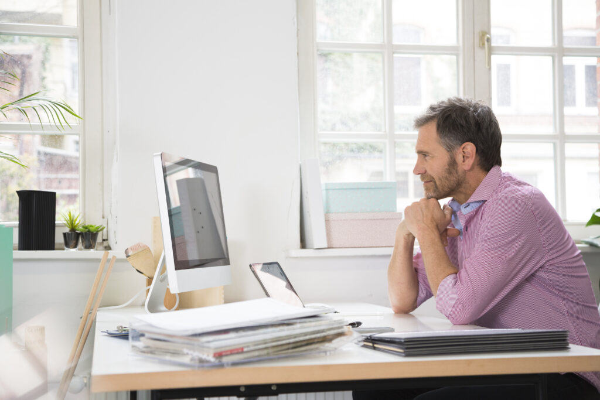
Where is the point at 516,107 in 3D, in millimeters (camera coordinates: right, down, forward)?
(1054, -451, 2807)

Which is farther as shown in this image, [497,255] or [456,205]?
[456,205]

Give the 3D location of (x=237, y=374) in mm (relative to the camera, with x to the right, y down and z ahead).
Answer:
(-95, 267, 882)

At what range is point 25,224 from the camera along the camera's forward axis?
86.6 inches

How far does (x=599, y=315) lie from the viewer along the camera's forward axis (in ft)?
5.21

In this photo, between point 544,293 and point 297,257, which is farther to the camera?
point 297,257

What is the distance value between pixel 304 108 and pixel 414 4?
0.74 meters

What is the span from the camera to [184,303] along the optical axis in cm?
206

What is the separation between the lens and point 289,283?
167 centimetres

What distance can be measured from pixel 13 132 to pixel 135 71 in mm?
595

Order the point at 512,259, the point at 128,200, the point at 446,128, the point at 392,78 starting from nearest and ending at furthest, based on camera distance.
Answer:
the point at 512,259 → the point at 446,128 → the point at 128,200 → the point at 392,78

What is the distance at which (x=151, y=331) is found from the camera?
0.93m

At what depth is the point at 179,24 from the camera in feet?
7.59

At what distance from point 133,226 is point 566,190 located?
203cm

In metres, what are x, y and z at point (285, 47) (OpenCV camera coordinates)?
(-0.06, -0.64, 2.40)

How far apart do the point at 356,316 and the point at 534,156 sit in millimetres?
1585

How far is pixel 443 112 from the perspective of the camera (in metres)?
1.86

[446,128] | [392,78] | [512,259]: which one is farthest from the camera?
[392,78]

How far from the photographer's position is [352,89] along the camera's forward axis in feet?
8.82

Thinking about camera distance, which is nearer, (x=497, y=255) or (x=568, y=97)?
(x=497, y=255)

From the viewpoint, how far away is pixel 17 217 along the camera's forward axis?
94.0 inches

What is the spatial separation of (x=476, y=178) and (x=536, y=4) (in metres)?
1.48

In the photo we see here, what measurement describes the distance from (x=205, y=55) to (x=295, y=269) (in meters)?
0.94
